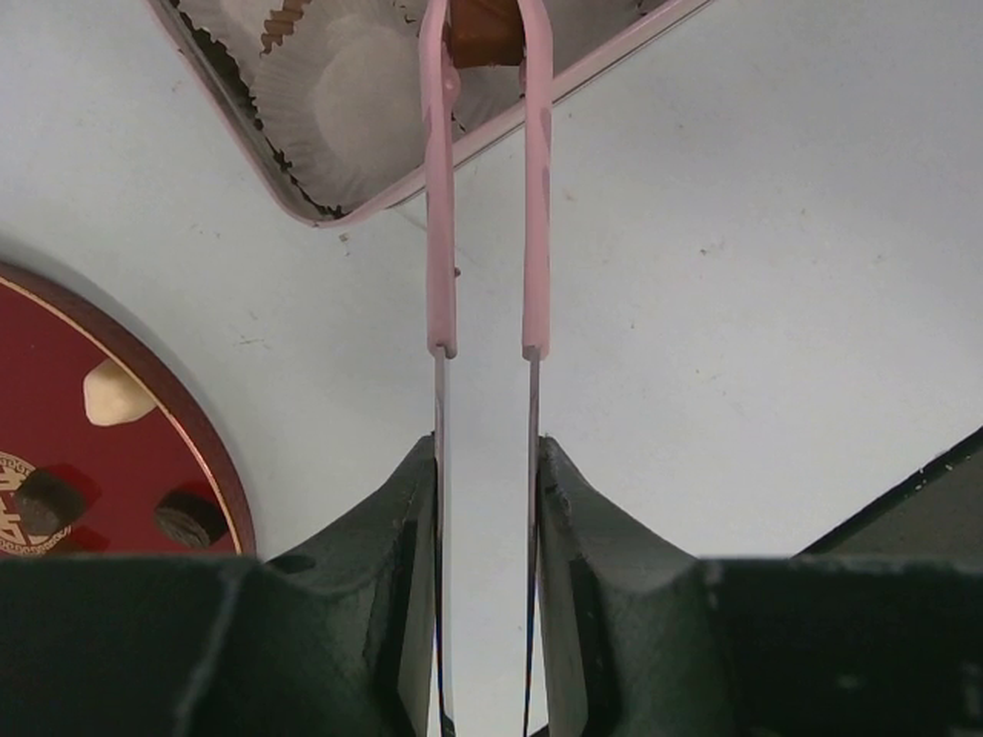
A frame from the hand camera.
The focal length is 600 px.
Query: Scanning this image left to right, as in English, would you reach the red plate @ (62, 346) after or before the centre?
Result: before
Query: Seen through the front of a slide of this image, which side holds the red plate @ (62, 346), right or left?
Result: left
